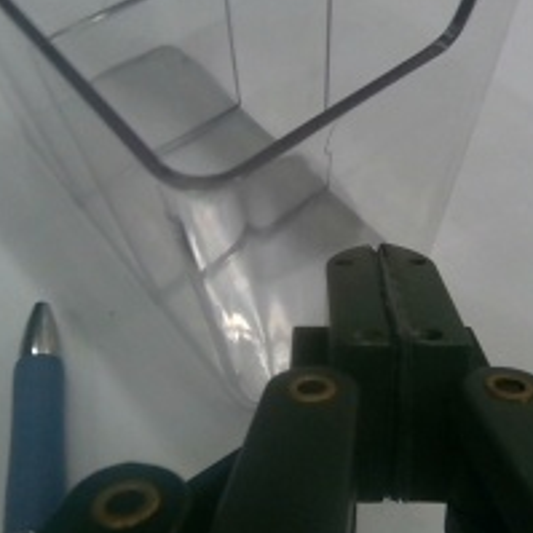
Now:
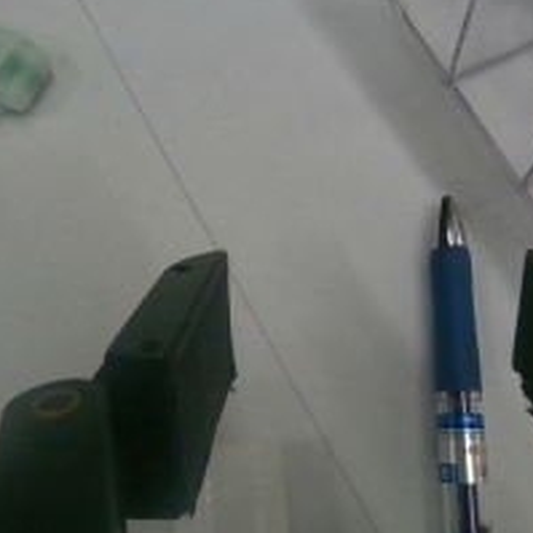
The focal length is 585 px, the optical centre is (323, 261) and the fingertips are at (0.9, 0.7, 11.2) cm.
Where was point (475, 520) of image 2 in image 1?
out of view
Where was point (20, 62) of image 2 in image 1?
out of view
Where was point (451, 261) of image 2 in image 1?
[28, 372]
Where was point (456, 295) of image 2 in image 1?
[32, 412]
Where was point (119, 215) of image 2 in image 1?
out of view
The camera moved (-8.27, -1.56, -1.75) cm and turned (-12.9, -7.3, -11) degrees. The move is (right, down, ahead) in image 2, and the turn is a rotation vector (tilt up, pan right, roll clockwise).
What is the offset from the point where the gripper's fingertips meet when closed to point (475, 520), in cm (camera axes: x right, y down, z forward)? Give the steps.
Same point in image 1: out of view, so can't triangulate
Depth ≈ 13.8 cm
Right of the camera = (x - centre x) × depth / focal length = (475 - 323) × 13.8 / 585 = 3.6 cm
Down from the camera = (y - centre y) × depth / focal length = (520 - 261) × 13.8 / 585 = 6.1 cm
Offset = (right, down, depth) - fingertips = (3.6, 6.1, 13.8) - (0.9, 0.7, 11.2) = (2.7, 5.4, 2.6) cm
Between the fingers? no
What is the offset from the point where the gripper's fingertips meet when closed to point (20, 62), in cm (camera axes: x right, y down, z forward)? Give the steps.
Same point in image 1: out of view, so can't triangulate
Depth ≈ 17.6 cm
Right of the camera = (x - centre x) × depth / focal length = (20 - 323) × 17.6 / 585 = -9.1 cm
Down from the camera = (y - centre y) × depth / focal length = (62 - 261) × 17.6 / 585 = -6.0 cm
Offset = (right, down, depth) - fingertips = (-9.1, -6.0, 17.6) - (0.9, 0.7, 11.2) = (-10.0, -6.7, 6.4) cm
Between the fingers? no
